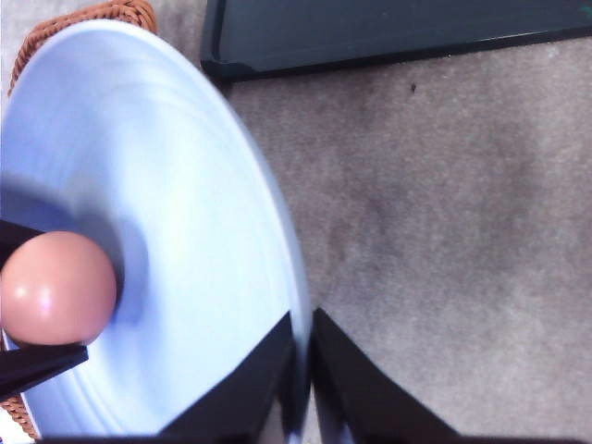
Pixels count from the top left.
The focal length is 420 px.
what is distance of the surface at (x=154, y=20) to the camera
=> 10.1 inches
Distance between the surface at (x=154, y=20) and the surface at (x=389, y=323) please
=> 8.8 inches
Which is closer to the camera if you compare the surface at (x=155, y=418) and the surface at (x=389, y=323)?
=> The surface at (x=155, y=418)
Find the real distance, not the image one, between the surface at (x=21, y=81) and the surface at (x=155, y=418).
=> 5.8 inches
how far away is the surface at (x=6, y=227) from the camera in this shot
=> 7.0 inches
